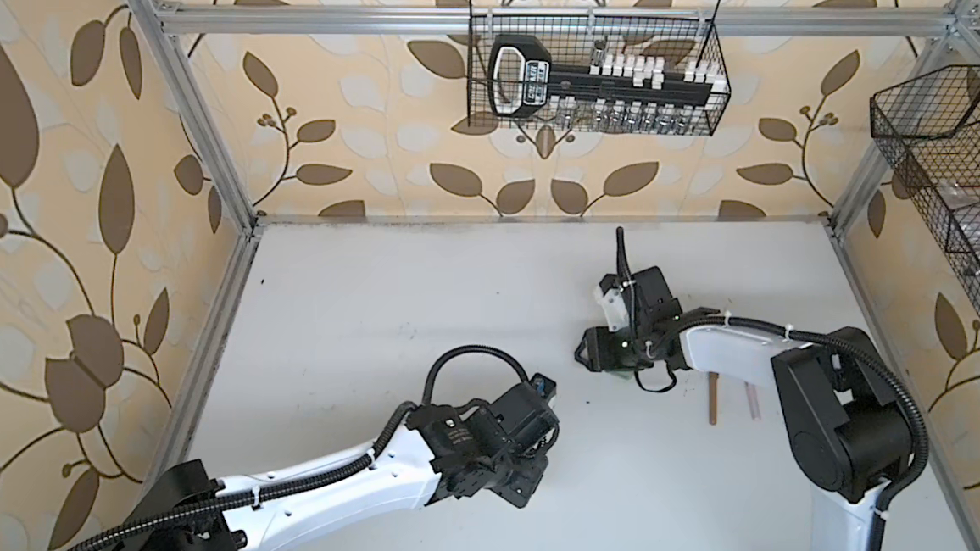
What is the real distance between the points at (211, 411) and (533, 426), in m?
0.611
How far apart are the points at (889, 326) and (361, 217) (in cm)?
101.2
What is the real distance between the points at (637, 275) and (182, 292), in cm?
74.6
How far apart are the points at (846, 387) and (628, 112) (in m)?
0.476
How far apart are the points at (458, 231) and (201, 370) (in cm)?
51.8
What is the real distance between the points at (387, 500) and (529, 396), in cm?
17.2
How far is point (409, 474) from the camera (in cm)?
53.9
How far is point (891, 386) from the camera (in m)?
0.499
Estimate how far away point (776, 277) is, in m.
1.116
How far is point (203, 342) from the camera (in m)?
1.109
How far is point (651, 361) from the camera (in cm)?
79.0
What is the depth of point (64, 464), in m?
0.775
